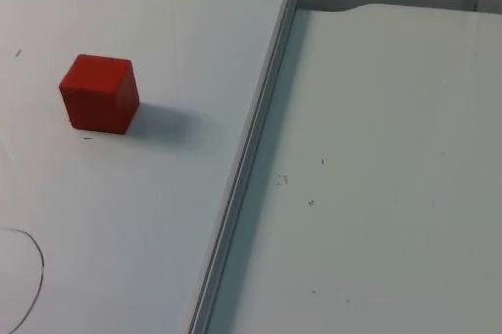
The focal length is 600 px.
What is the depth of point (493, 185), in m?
0.531
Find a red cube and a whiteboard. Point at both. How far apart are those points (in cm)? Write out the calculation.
Red cube: pixel (99, 90), depth ≈ 51.9 cm
Whiteboard: pixel (119, 212), depth ≈ 50.0 cm
Gap in the image plane ≈ 10.8 cm
Depth gap = 51.9 − 50.0 = 1.9 cm
Total distance = √(gap in the image plane² + depth gap²) = √(10.8² + 1.9²) = 11.0 cm
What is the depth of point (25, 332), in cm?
42.7
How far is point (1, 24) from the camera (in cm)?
68.1
